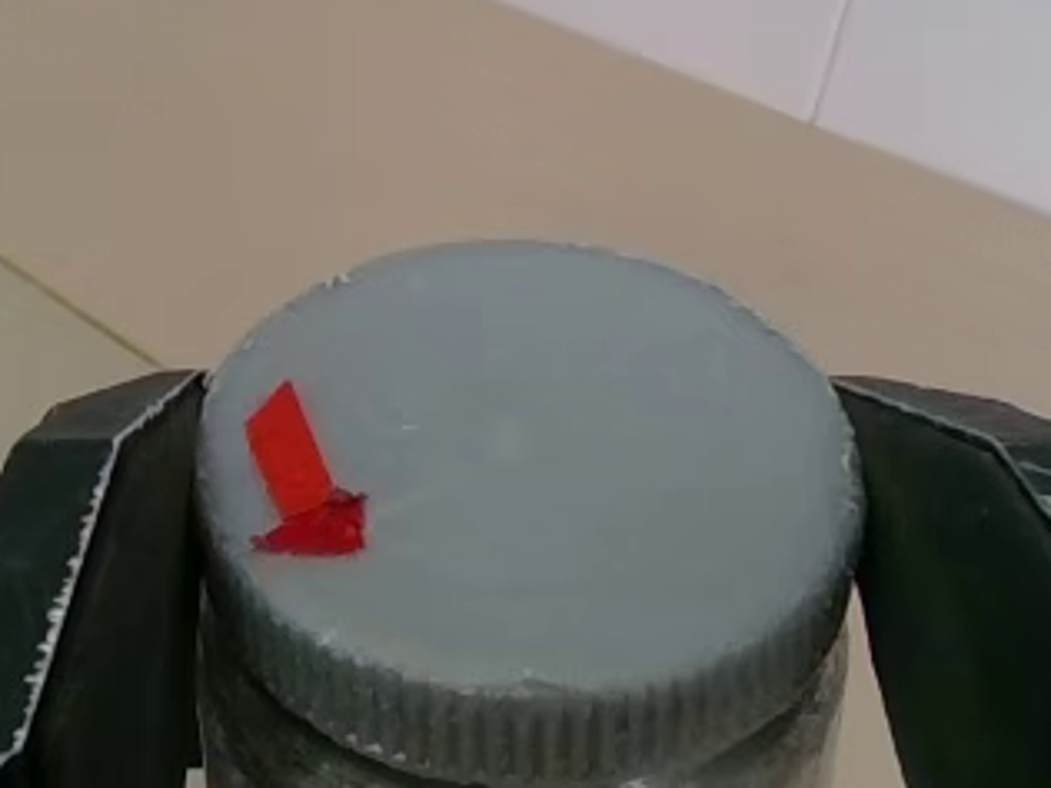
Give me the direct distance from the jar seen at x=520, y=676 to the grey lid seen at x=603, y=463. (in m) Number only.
0.018
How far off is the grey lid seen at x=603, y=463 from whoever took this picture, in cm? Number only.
8.7
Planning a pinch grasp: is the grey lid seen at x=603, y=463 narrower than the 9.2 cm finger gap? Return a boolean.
True
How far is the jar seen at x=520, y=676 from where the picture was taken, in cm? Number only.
7.4
